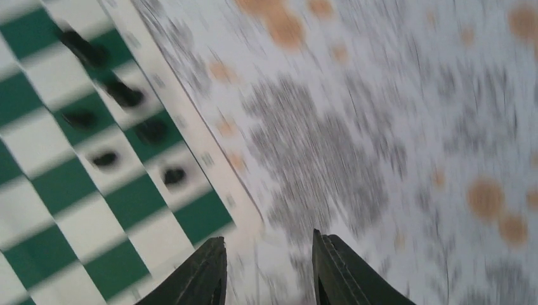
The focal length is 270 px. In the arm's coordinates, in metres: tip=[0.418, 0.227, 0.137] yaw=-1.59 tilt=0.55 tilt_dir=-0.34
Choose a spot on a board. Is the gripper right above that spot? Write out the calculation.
Board: pixel (103, 228)
Spot straight below the gripper: (248, 209)
Error right in the image: about -0.110 m
Error up in the image: about -0.012 m
Image right, in the arm's axes = (cos(yaw), sin(yaw)) = (cos(-1.59), sin(-1.59)) = (-0.019, -1.000)
Image up, in the arm's axes = (-sin(yaw), cos(yaw)) = (1.000, -0.019)
Move = error right * image right + error up * image up = -0.110 * (-0.019, -1.000) + (-0.012) * (1.000, -0.019) = (-0.010, 0.110) m
Goal = tip + move = (0.418, 0.227) + (-0.010, 0.110) = (0.408, 0.337) m
Distance to move = sqrt((-0.010)^2 + 0.110^2) = 0.110 m
Lined up (within 0.02 m)? 0.110 >= 0.02, so no
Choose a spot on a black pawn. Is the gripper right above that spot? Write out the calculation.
Black pawn: pixel (90, 54)
Spot straight below the gripper: (248, 209)
Error right in the image: about -0.121 m
Error up in the image: about 0.121 m
Image right, in the arm's axes = (cos(yaw), sin(yaw)) = (cos(-1.59), sin(-1.59)) = (-0.019, -1.000)
Image up, in the arm's axes = (-sin(yaw), cos(yaw)) = (1.000, -0.019)
Move = error right * image right + error up * image up = -0.121 * (-0.019, -1.000) + 0.121 * (1.000, -0.019) = (0.123, 0.119) m
Goal = tip + move = (0.418, 0.227) + (0.123, 0.119) = (0.541, 0.346) m
Distance to move = sqrt(0.123^2 + 0.119^2) = 0.171 m
Lined up (within 0.02 m)? 0.171 >= 0.02, so no
